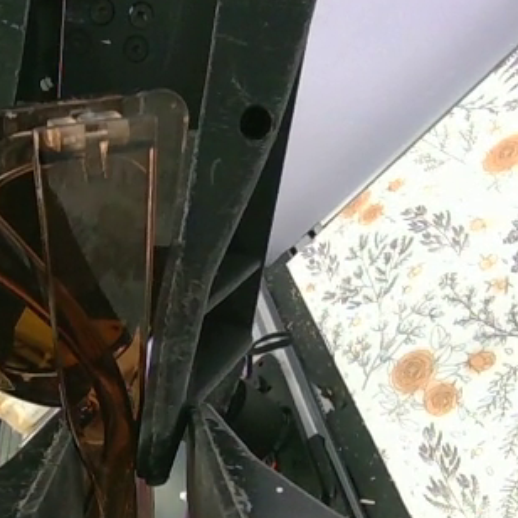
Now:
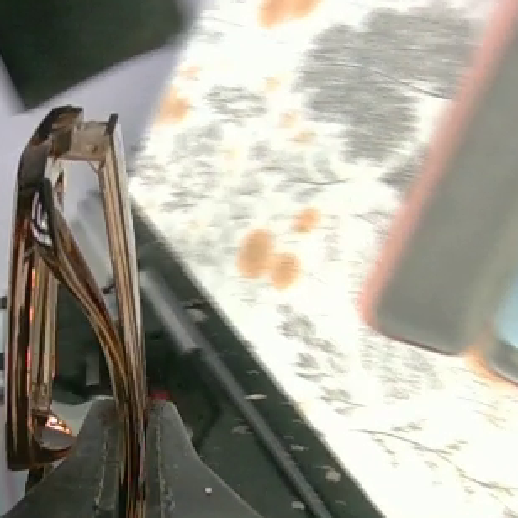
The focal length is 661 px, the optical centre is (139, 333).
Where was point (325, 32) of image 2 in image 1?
out of view
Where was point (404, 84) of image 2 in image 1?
out of view
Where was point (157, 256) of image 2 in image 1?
[300, 336]
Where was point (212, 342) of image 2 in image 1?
[333, 435]
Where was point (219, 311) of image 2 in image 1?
[353, 410]
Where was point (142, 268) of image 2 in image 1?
[283, 344]
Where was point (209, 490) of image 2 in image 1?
on the gripper
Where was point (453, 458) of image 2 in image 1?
out of view
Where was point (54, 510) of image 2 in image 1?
on the gripper
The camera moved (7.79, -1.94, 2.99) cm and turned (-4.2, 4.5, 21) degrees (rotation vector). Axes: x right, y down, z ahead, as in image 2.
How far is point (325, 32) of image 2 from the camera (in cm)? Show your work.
Same point in image 1: out of view, so can't triangulate
Depth ~ 48.5 cm
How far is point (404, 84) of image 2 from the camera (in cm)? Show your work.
Same point in image 1: out of view, so can't triangulate
Depth ~ 41.2 cm
